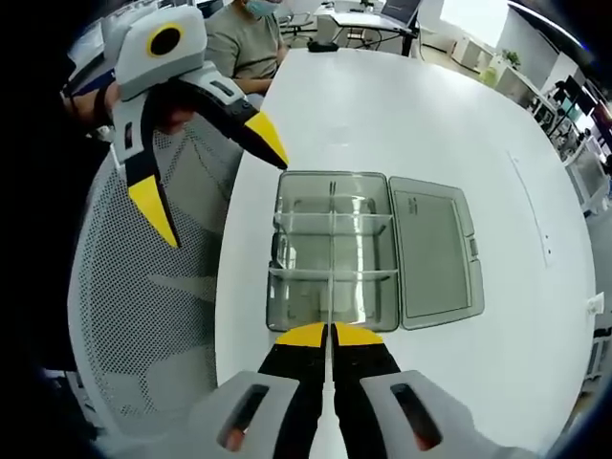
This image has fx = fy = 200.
The distance from the camera to pixel (310, 161) exceeds that to pixel (362, 333) by 181 millimeters.
The distance from the camera to pixel (360, 95) exceeds that to pixel (305, 205) by 97 millimeters.
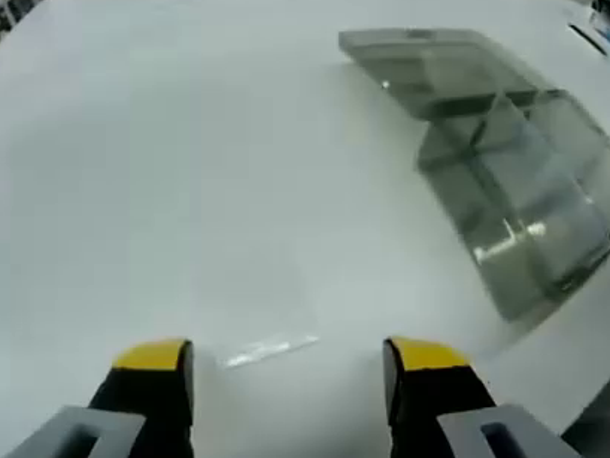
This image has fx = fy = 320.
The distance from the camera to pixel (224, 127) exceeds that to pixel (205, 305) by 60 millimeters.
The distance from the camera to pixel (489, 140) exceeds that to pixel (333, 364) by 43 millimeters.
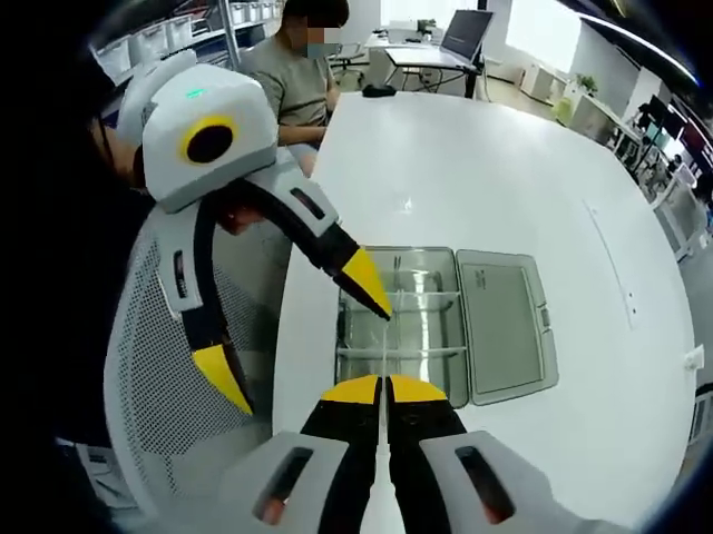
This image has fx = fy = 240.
The distance from the camera to pixel (455, 328) exceeds that to pixel (326, 398) by 146 millimeters.
The distance from the camera to pixel (342, 83) exceeds that to pixel (342, 108) by 2066 millimeters.
